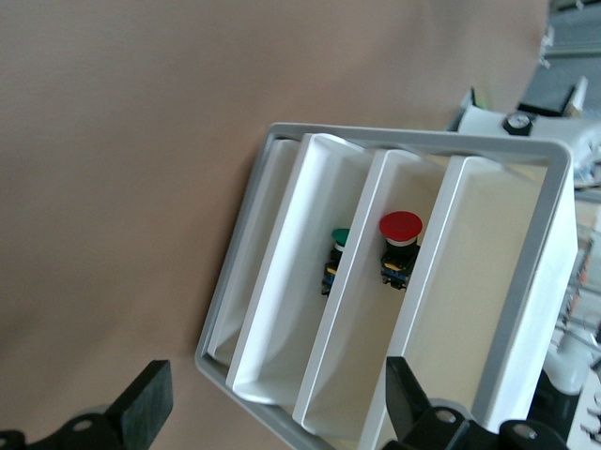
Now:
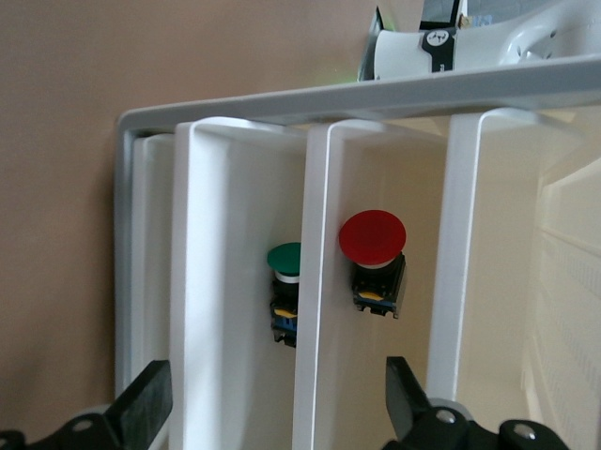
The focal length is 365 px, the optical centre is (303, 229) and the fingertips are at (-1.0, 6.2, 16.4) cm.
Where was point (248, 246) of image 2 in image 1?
[322, 222]
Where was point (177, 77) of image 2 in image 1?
[307, 109]
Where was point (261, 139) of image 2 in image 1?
[350, 153]
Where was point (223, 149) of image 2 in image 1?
[325, 155]
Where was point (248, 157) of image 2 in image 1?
[338, 164]
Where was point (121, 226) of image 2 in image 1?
[249, 193]
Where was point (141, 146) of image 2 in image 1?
[277, 144]
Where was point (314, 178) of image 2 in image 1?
[372, 179]
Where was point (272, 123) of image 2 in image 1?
[358, 144]
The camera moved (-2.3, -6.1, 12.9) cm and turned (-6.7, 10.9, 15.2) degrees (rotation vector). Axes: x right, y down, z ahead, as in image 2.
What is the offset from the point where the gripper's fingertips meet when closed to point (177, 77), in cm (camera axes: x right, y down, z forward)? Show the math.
In image 1: (307, 109)
Lens distortion: small
Without the rotation = (307, 109) rotated by (6.7, -10.9, -15.2) degrees = (196, 69)
Parallax in x = 196 - 177 = 19 px
Pixels from centre = 196 - 303 = -107 px
Depth = (focal length * move right - pixels from centre * move ahead) / parallax = (365 * (-2.3) - (-107) * 12.9) / 19 = (-839.5 - (-1380.3)) / 19 = 540.8 / 19 = 28.5 cm
Right of the camera ≈ -10.0 cm
Down from the camera ≈ -12.0 cm
Offset = (right, down, depth) - fingertips = (-10.0, -12.0, 28.5) - (-1.0, 6.2, 16.4) = (-9.0, -18.2, 12.1) cm
If I closed now, would that point be between the fingertips? no
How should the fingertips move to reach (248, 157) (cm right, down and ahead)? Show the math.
In image 1: (338, 164)
Lens distortion: small
Without the rotation = (338, 164) rotated by (6.7, -10.9, -15.2) degrees = (244, 121)
Parallax in y = 121 - 157 = -36 px
Pixels from centre = 121 - 229 = -108 px
Depth = (focal length * move down - pixels from centre * move ahead) / parallax = (365 * (-6.1) - (-108) * 12.9) / (-36) = (-2226.5 - (-1393.2)) / (-36) = -833.3 / (-36) = 23.1 cm
Right of the camera = (x - centre x) * depth / focal length = (248 - 303) * 23.1 / 365 = -3.5 cm
Down from the camera = (y - centre y) * depth / focal length = (157 - 229) * 23.1 / 365 = -4.6 cm
Offset = (right, down, depth) - fingertips = (-3.5, -4.6, 23.1) - (-1.0, 6.2, 16.4) = (-2.5, -10.8, 6.7) cm
If I closed now, would that point be between the fingertips? no
